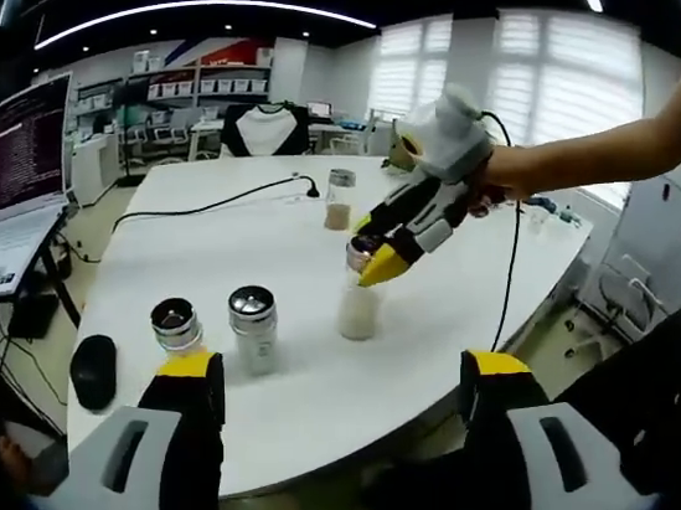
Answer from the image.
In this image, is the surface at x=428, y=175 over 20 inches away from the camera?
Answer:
No.
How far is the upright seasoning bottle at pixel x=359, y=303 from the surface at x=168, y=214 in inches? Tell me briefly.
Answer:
20.4 inches
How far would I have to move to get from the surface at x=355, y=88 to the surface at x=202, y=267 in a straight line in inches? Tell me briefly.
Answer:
Around 190.9 inches, point to point.
